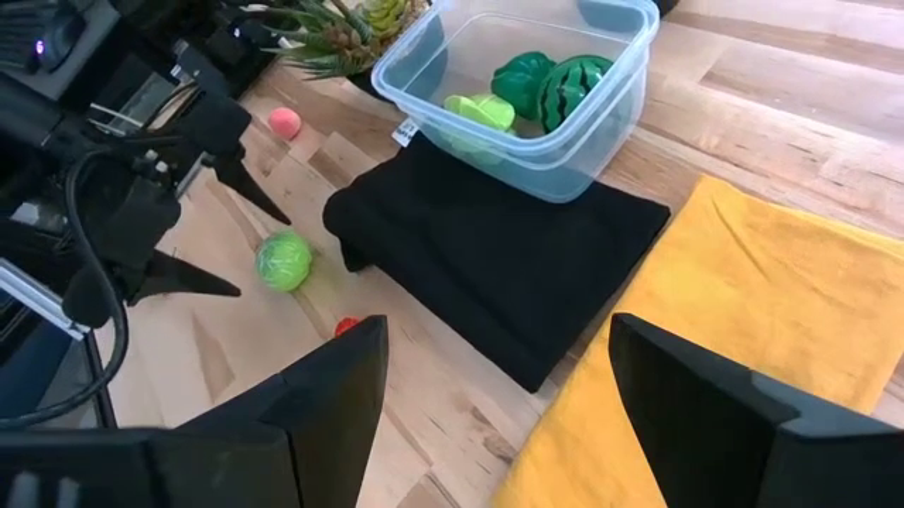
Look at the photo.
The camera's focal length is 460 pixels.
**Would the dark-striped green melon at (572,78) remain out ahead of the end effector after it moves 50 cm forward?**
no

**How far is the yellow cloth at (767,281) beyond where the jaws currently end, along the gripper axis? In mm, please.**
about 127 mm

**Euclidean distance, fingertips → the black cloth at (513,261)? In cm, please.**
about 20.4 cm

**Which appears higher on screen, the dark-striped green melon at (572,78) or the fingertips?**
the dark-striped green melon at (572,78)

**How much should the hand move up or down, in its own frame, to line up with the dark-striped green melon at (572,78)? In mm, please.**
up by 59 mm

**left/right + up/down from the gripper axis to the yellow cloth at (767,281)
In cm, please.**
right by 15.3 cm, down by 4.3 cm

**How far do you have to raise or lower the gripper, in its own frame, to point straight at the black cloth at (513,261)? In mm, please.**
down by 58 mm

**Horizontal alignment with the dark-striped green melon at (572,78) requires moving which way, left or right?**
right

